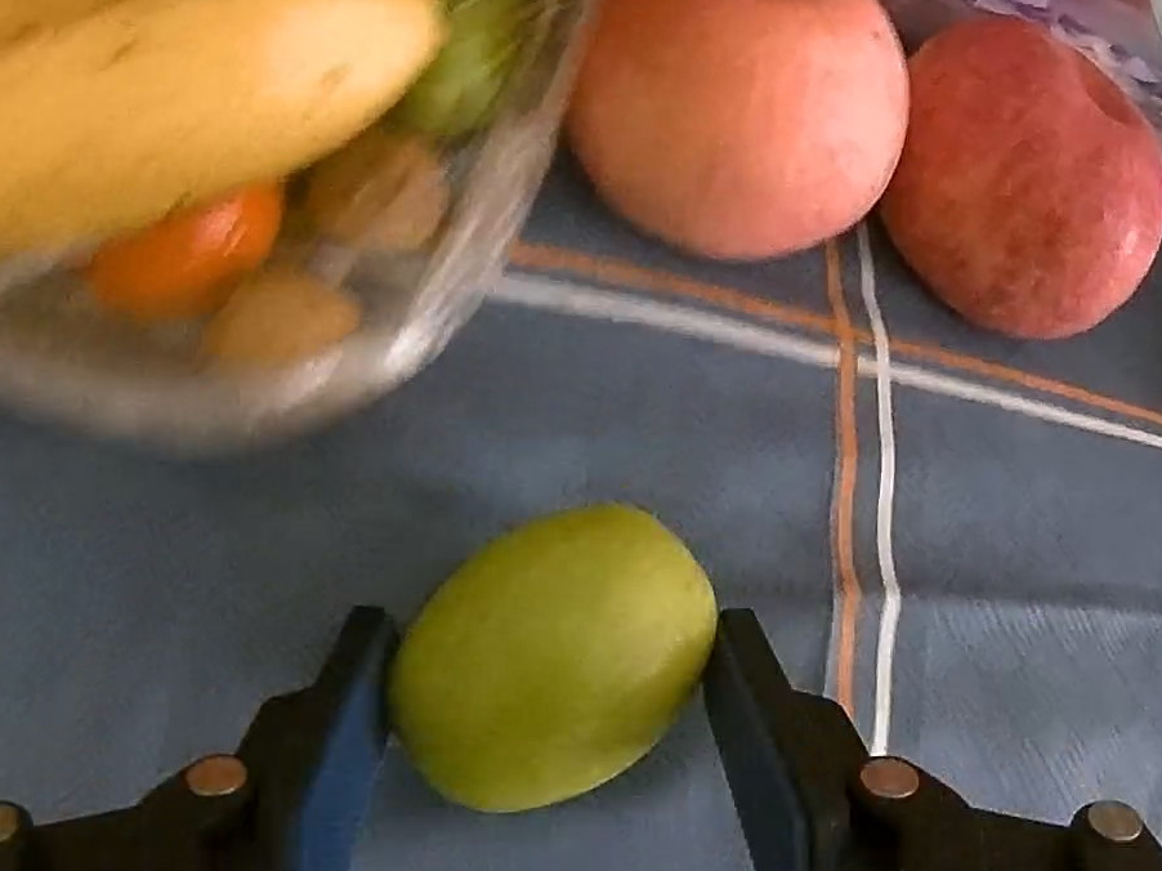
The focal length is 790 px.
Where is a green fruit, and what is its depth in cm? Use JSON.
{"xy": [553, 657], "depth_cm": 9.5}
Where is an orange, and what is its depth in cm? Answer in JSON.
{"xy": [174, 268], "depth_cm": 12.5}
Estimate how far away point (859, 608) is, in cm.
14.3
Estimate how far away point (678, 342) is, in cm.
15.6
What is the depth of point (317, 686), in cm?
9.2
